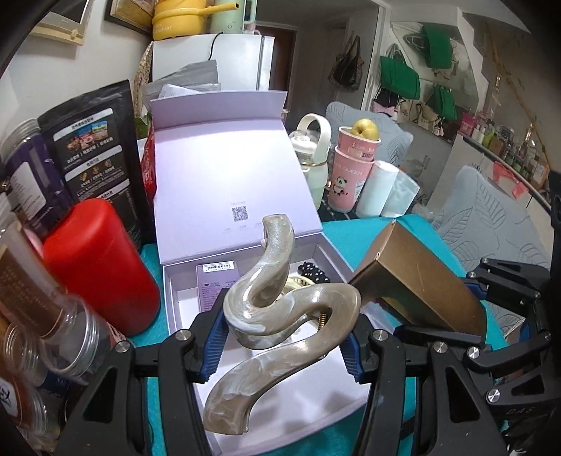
### Tell me how far it is between pixel <313, 358> and pixel <120, 98>. Use cm. No need to be exact.
33 cm

### From where the camera stands, is pixel <440, 246> or pixel <312, 359> closer?
Pixel <312, 359>

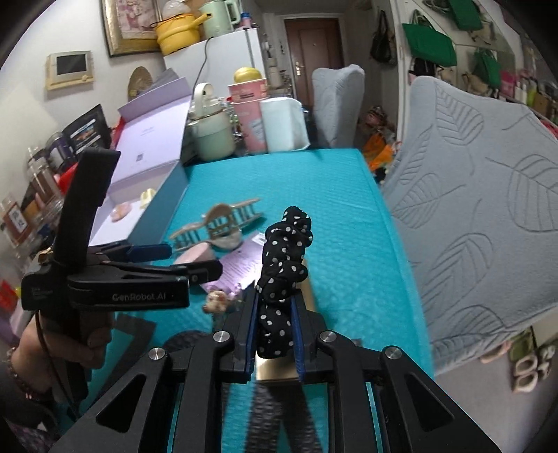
### Tell me how far it is between pixel <159, 338> and pixel <351, 191>. Use cm. No need to be exact.
31 cm

### From where the camera stands, is pixel <320, 243> or pixel <429, 158> closer?
Pixel <320, 243>

